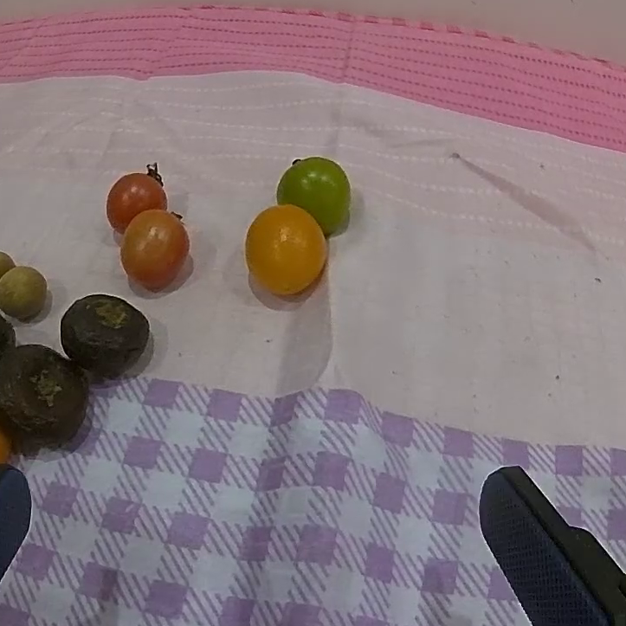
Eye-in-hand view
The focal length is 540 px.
[request] To set a block down between the red tomato seen at (x=157, y=240) and the green fruit seen at (x=316, y=185) in the image, which side of the red tomato seen at (x=157, y=240) should it go on, left or right?
[reply] right
[request] Which has fewer pixel columns between it and the image's left edge: the green fruit seen at (x=316, y=185) or the red tomato seen at (x=157, y=240)?
[reply] the red tomato
